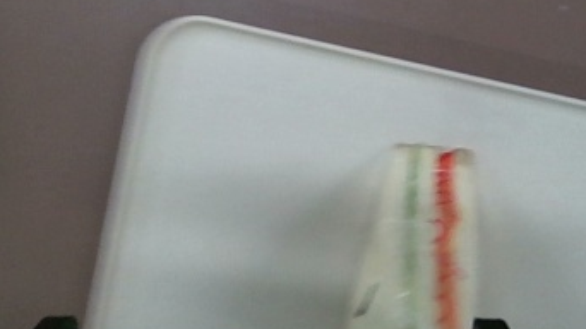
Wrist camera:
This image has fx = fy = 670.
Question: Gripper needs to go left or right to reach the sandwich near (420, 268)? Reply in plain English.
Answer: It's right for the sandwich near (420, 268).

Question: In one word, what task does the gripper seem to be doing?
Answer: Grasping

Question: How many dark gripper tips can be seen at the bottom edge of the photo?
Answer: There are two dark gripper tips.

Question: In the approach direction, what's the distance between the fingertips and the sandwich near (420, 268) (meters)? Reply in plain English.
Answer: 0.235 metres from the fingertips.

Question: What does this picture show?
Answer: A wedge-shaped item that looks like a sandwich lies on a white tray with a raised rim, on a brownish surface, with dark gripper tips at the bottom edge.

